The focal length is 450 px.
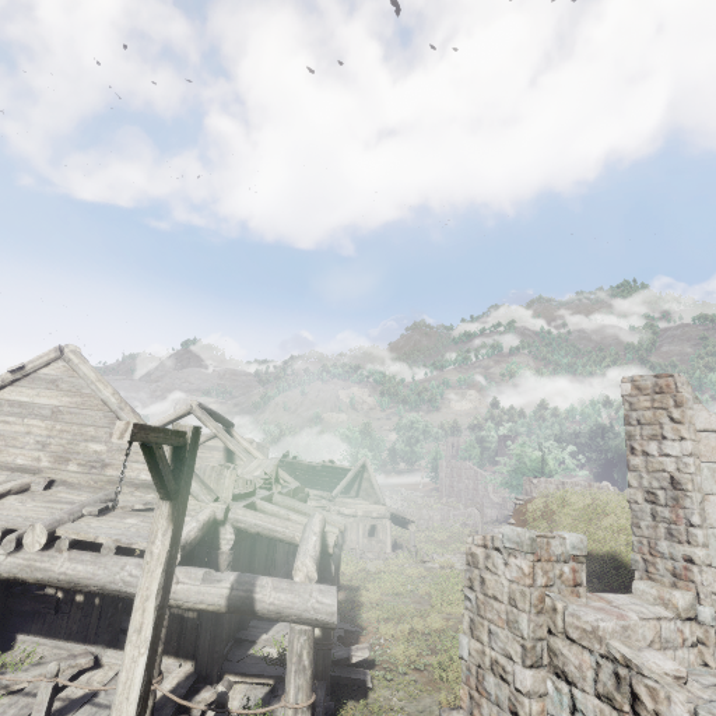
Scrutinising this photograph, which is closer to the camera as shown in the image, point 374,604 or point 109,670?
point 109,670

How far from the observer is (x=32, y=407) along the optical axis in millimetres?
10383

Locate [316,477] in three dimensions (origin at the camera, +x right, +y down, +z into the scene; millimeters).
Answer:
(-3638, 9989, 38201)

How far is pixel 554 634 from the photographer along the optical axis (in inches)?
263

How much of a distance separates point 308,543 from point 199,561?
2.85m

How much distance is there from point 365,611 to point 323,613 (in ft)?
26.9

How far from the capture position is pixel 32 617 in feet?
29.9

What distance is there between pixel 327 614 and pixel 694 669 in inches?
266

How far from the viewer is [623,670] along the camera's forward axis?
585 centimetres

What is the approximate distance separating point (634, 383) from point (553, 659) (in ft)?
21.6

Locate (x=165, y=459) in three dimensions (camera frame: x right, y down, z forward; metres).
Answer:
(-2.27, 1.18, 5.20)

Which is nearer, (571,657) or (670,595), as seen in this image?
(571,657)

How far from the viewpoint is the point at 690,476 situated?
949 cm

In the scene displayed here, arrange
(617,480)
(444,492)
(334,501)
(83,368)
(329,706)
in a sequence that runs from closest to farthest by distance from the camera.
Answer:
(329,706)
(83,368)
(334,501)
(617,480)
(444,492)

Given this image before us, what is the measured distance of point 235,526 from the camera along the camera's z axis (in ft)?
32.5

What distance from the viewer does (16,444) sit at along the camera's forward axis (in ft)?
33.5

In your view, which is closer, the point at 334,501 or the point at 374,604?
the point at 374,604

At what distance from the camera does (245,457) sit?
19.1 meters

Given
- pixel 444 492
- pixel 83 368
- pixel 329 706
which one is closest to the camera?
pixel 329 706

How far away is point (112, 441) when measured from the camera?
10.2 m

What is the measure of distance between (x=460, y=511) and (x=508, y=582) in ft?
180

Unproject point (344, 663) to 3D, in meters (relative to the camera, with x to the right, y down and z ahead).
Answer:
(-0.34, 6.56, 10.10)

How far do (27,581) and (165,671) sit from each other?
3.29m
